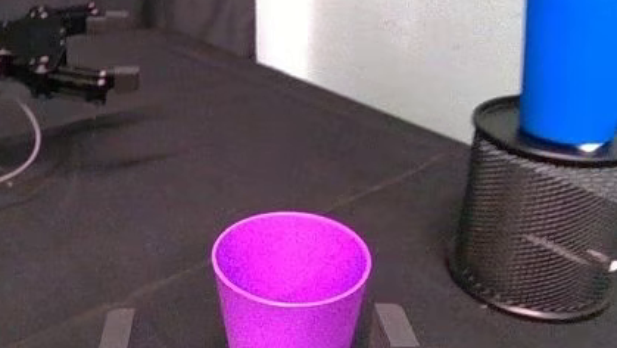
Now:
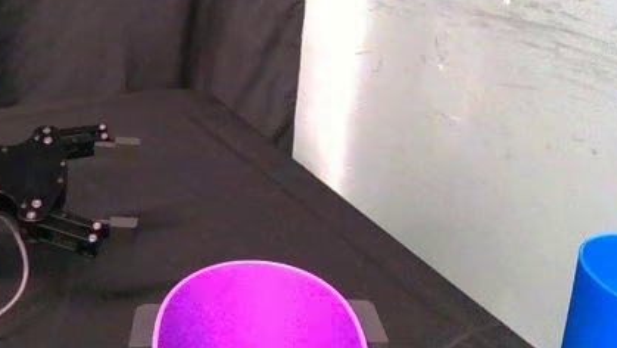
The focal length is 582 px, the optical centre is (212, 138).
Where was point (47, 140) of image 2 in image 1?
[43, 15]
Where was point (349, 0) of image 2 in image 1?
out of view
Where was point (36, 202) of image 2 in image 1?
[43, 58]
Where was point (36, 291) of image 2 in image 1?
[45, 169]
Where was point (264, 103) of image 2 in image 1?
[225, 37]
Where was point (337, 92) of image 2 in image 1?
[292, 26]
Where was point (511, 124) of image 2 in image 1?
[455, 16]
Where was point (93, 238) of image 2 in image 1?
[102, 82]
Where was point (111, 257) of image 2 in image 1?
[109, 142]
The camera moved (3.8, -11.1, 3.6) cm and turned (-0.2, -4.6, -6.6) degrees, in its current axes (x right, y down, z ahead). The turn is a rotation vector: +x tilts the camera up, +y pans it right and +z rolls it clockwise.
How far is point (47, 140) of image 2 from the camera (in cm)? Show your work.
In image 1: (43, 15)
Lens distortion: small
Corrected for the turn = (43, 15) rotated by (0.2, 4.6, 6.6) degrees = (107, 0)
Shift in y = 0 - 140 = -140 px
Pixels from centre = 0 - 138 = -138 px
Depth = (focal length · move down - pixels from centre · move ahead) / shift = (582 · (-11.1) - (-138) · 3.6) / (-140) = (-6460.2 - (-496.8)) / (-140) = -5963.4 / (-140) = 42.6 cm
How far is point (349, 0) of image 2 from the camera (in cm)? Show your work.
In image 1: out of view, so can't triangulate
Depth by eye ≈ 100.2 cm
